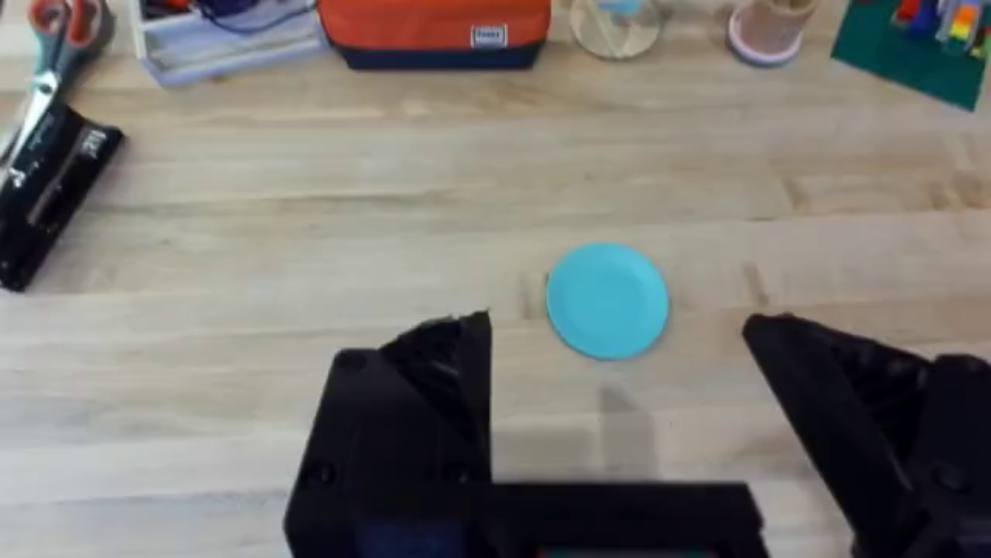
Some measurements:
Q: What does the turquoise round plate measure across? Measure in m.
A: 0.114
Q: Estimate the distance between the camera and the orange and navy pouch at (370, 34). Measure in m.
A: 0.574
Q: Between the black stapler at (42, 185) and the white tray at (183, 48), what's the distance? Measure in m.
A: 0.195
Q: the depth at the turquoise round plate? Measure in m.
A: 0.534
